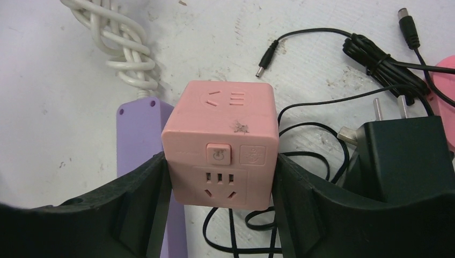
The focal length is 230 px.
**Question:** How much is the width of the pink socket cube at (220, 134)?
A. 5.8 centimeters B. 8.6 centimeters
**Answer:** A.

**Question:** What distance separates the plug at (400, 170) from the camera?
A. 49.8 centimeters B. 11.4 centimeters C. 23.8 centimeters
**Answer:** B.

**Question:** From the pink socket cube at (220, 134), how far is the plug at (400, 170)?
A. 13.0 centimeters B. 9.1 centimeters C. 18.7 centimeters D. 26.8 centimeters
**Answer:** B.

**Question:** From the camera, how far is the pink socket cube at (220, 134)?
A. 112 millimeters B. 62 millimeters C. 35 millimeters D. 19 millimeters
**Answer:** A.

